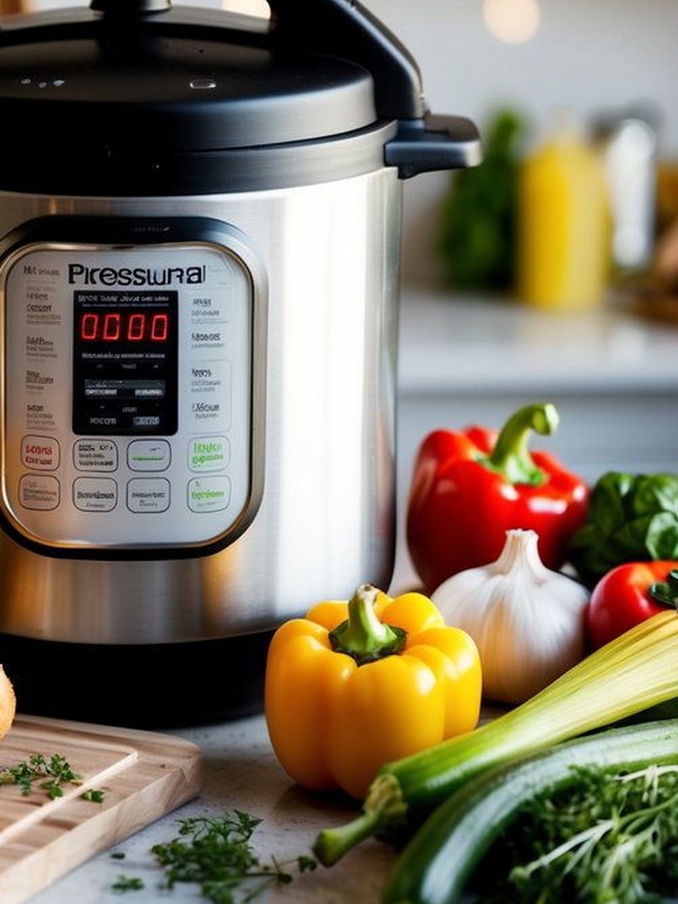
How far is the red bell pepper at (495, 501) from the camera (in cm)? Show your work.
Endpoints: (550, 404), (550, 569)
True span ≈ 11.5 cm
Span in the image = 569 - 404 = 165 px
Focal length ≈ 1850 px
Distance from the camera = focal length · true span / span in the image = 1850 · 11.5 / 165 = 128.9 cm
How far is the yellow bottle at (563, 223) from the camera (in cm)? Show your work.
Endpoints: (567, 133), (562, 313)
True span ≈ 28.4 cm
Span in the image = √((567 - 562)² + (313 - 133)²) = 180 px
Distance from the camera = focal length · true span / span in the image = 1850 · 28.4 / 180 = 291.9 cm
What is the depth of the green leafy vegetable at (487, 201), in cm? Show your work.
Endpoints: (500, 109), (484, 293)
True span ≈ 30.2 cm
Span in the image = √((500 - 484)² + (293 - 109)²) = 185 px
Distance from the camera = focal length · true span / span in the image = 1850 · 30.2 / 185 = 302.0 cm
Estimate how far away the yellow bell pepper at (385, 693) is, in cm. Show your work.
Endpoints: (265, 693), (481, 693)
True span ≈ 11.6 cm
Span in the image = 481 - 265 = 216 px
Distance from the camera = focal length · true span / span in the image = 1850 · 11.6 / 216 = 99.4 cm
